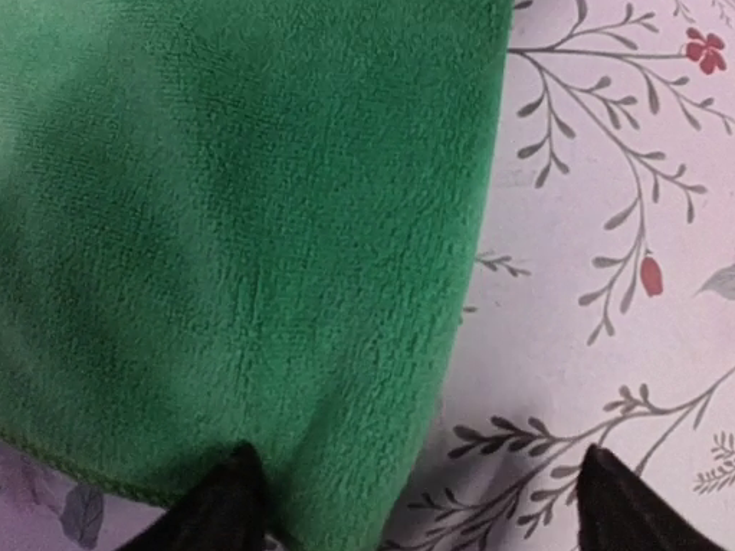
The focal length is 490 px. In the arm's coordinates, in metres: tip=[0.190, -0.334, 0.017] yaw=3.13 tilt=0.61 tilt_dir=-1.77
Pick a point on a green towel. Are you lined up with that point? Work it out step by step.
Green towel: at (232, 91)
Going straight down, the gripper lands at: (413, 458)
Error right in the image ≈ -0.041 m
Error up in the image ≈ 0.081 m
Image right, in the arm's axes = (cos(yaw), sin(yaw)) = (cos(3.13), sin(3.13)) = (-1.000, 0.012)
Image up, in the arm's axes = (-sin(yaw), cos(yaw)) = (-0.012, -1.000)
Move = error right × image right + error up × image up = -0.041 × (-1.000, 0.012) + 0.081 × (-0.012, -1.000) = (0.040, -0.081) m
Target = tip + move = (0.190, -0.334) + (0.040, -0.081) = (0.230, -0.415) m
Length of the move = √(0.040² + (-0.081)²) = 0.090 m
Lined up (within 0.02 m)? 0.090 ≥ 0.02, so no
